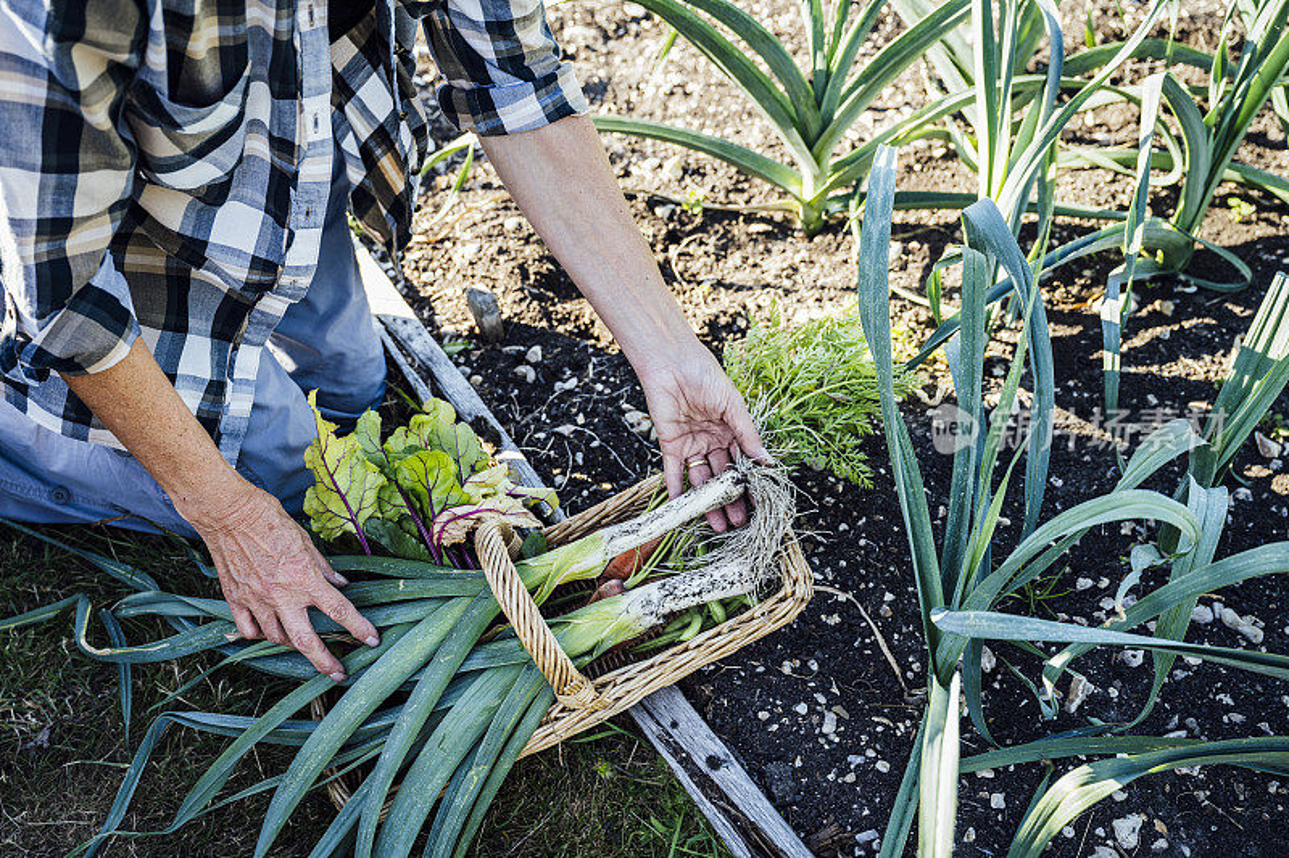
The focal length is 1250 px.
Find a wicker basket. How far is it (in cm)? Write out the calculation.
Pixel: (634, 675)
Endpoints: (314, 709), (808, 578)
Span in the image = √((808 - 314)² + (709 - 578)²) = 511 px
True span ≈ 40.0 cm
Depth = focal length · true span / span in the image = 1250 · 40.0 / 511 = 97.8 cm
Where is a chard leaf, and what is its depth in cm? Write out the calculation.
Pixel: (339, 482)
Endpoints: (314, 391), (364, 546)
Span in the image = √((364 - 314)² + (546 - 391)²) = 163 px
True span ≈ 13.2 cm
Depth = focal length · true span / span in the image = 1250 · 13.2 / 163 = 101.2 cm
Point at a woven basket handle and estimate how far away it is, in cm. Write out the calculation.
Pixel: (530, 622)
Endpoints: (477, 530), (584, 709)
Span in the image = √((584 - 477)² + (709 - 530)²) = 209 px
True span ≈ 15.5 cm
Depth = focal length · true span / span in the image = 1250 · 15.5 / 209 = 92.7 cm
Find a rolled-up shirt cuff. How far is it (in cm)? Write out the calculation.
Pixel: (513, 103)
Endpoints: (443, 111), (584, 95)
Span in the image = √((584 - 443)² + (111 - 95)²) = 142 px
True span ≈ 11.1 cm
Depth = focal length · true span / span in the image = 1250 · 11.1 / 142 = 97.7 cm
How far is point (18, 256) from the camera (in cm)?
74.7
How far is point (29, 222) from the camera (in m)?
0.740
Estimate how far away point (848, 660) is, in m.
1.072
